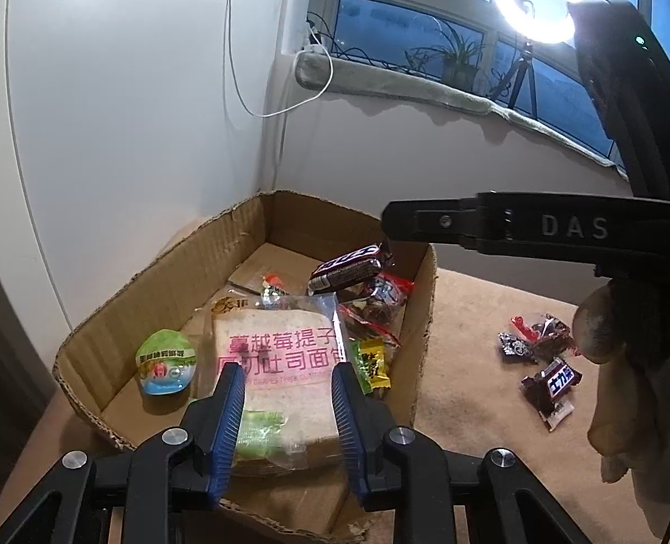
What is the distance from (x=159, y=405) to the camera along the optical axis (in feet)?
0.626

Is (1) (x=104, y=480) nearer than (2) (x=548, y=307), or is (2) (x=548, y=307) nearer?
(1) (x=104, y=480)

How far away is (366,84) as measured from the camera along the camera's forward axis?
666 mm

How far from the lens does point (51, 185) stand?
0.177 metres

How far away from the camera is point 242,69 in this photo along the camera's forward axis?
0.464 metres

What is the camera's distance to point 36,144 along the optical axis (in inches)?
5.89

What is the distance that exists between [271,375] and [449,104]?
0.707 m

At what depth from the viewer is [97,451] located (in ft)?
0.507

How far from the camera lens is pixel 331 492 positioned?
177mm

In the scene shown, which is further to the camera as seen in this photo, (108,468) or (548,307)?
(548,307)

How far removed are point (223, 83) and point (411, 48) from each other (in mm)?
1092

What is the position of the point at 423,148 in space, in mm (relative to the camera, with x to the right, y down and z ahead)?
(210, -285, 737)

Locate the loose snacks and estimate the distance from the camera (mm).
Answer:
[555, 384], 260 mm

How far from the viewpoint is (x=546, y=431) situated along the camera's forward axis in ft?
0.795

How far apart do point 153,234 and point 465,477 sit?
0.370 meters

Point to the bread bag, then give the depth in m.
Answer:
(278, 353), 0.203 m

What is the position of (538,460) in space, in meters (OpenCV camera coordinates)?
(0.178, 0.153, 0.218)

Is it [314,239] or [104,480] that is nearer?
[104,480]

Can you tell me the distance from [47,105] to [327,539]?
29.1 cm
